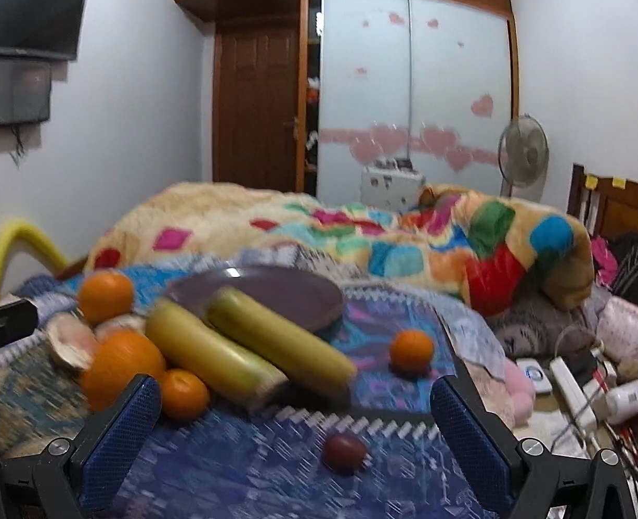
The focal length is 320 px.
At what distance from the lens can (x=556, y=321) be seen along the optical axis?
56.2 centimetres

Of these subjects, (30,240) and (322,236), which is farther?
(30,240)

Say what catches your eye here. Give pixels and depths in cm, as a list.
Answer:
- patterned blue bedspread [284,495]: 13.0 cm

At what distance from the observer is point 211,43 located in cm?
241.1

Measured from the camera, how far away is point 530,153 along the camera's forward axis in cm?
145.5

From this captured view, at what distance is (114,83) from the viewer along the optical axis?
55.03 inches

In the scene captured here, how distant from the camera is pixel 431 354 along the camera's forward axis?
235 millimetres

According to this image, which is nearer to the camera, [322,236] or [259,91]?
[322,236]

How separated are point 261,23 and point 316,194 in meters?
1.791

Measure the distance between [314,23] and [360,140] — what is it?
0.950m

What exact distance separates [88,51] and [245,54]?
163.1 centimetres

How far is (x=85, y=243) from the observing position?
1.375 meters

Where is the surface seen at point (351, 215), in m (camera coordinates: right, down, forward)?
(0.117, -0.158, 1.142)

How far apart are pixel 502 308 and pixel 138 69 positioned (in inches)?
89.71

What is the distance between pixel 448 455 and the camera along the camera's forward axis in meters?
0.158

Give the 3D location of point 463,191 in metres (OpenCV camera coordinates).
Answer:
(0.523, -0.253, 1.065)

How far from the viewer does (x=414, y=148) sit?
2029 millimetres

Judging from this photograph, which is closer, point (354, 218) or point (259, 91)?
point (354, 218)
